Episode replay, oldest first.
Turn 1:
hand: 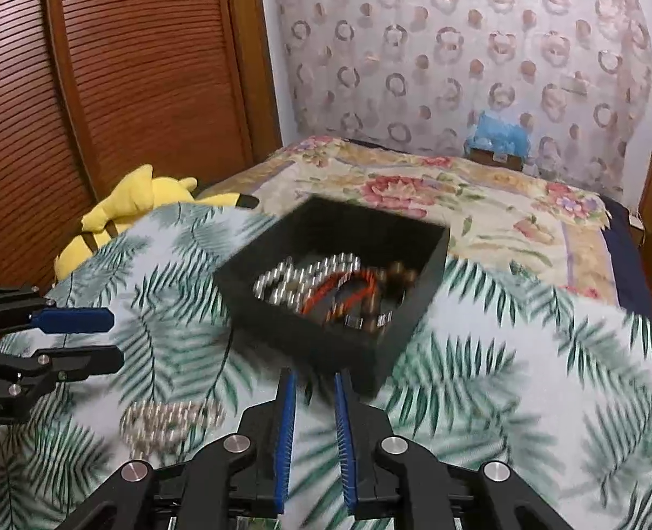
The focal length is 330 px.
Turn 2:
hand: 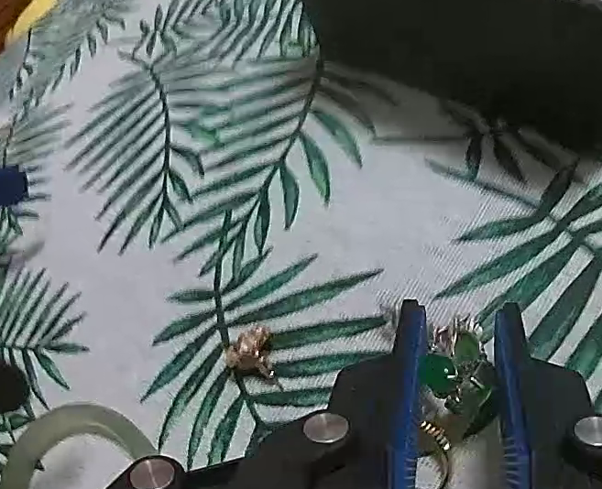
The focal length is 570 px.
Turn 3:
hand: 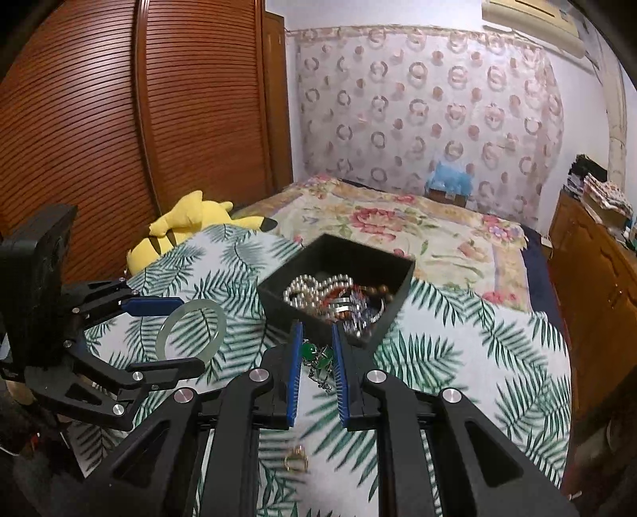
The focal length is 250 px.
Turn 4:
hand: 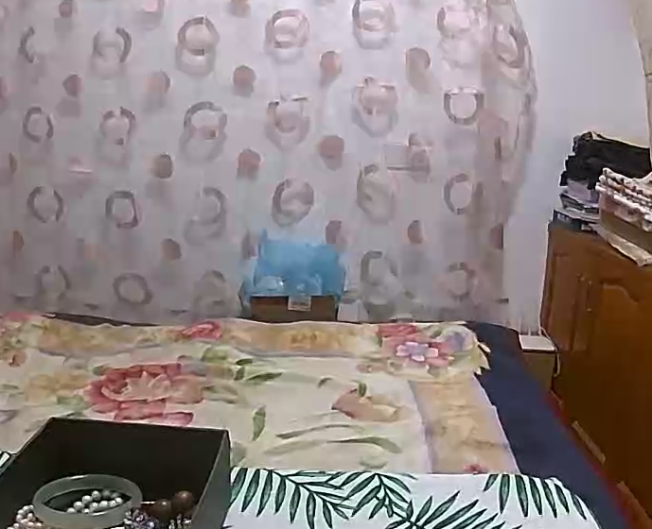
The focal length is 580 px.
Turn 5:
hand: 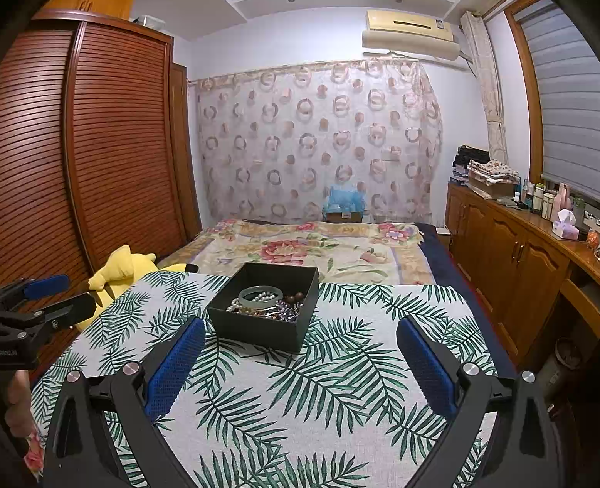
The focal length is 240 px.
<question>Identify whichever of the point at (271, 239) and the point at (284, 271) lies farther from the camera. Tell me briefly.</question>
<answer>The point at (271, 239) is farther.</answer>
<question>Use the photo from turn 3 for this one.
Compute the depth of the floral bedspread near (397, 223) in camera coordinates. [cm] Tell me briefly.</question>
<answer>About 108.3 cm.</answer>
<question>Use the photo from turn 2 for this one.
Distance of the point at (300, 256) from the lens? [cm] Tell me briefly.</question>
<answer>Maybe 17.5 cm.</answer>
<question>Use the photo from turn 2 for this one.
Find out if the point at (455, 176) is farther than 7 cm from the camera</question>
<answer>yes</answer>
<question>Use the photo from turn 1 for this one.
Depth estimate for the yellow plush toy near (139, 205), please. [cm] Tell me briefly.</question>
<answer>Roughly 65.8 cm.</answer>
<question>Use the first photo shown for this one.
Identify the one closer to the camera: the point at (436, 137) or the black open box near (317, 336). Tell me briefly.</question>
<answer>The black open box near (317, 336) is closest.</answer>
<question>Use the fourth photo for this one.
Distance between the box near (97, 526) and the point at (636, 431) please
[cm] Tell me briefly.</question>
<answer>Straight line: 160.6 cm.</answer>
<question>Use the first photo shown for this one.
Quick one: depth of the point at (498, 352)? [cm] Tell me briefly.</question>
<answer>21.1 cm from the camera.</answer>
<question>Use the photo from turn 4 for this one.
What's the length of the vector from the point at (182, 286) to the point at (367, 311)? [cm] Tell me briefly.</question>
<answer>71.1 cm or so.</answer>
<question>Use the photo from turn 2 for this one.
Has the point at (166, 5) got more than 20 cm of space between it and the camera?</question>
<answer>yes</answer>
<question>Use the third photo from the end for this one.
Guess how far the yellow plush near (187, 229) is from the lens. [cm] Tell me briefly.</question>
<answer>Around 69.7 cm.</answer>
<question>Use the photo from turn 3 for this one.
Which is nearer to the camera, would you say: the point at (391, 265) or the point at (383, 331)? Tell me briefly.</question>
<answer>The point at (383, 331) is nearer.</answer>
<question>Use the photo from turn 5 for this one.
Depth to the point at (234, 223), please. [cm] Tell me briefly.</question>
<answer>About 158.2 cm from the camera.</answer>
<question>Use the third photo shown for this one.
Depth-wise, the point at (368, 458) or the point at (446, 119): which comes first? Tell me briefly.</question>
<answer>That would be the point at (368, 458).</answer>
